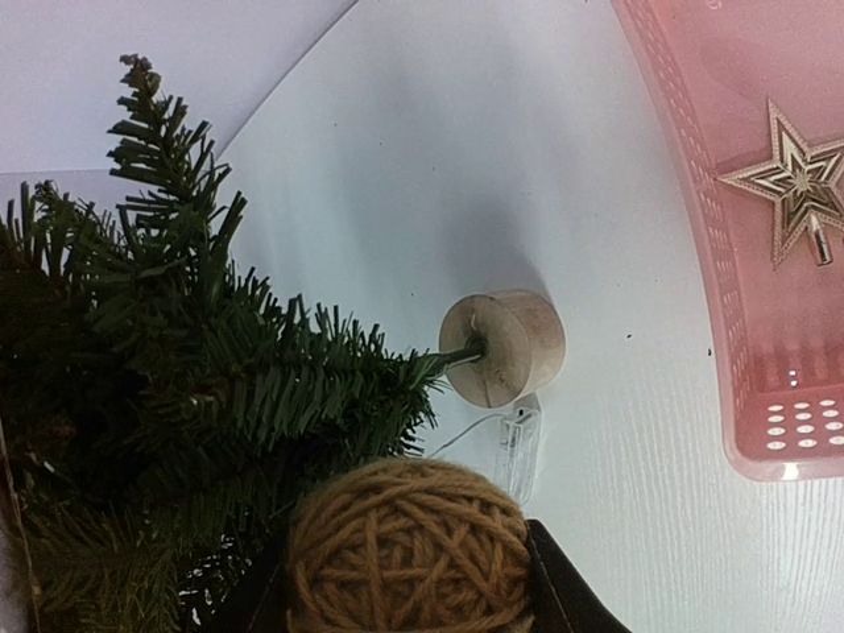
Question: Compute the distance between the fingertips and the twine ball. Tell me briefly.
Answer: Looks like 2.7 cm.

